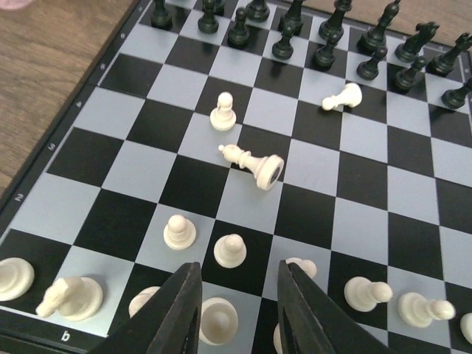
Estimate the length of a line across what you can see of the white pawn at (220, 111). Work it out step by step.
Actual size ≈ 1.3 cm
Edge pixels: (212, 111), (233, 111)
Apparent size = 233 − 212 = 21 px
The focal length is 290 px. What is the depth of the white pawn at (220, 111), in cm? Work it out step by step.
Depth = focal length × actual size ÷ apparent size = 290 × 1.3 ÷ 21 = 18.0 cm
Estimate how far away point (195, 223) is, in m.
0.15
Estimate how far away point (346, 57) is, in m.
0.22
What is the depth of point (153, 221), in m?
0.15
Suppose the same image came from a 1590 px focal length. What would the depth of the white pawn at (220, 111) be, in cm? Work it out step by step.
Depth = focal length × actual size ÷ apparent size = 1590 × 1.3 ÷ 21 = 98.4 cm
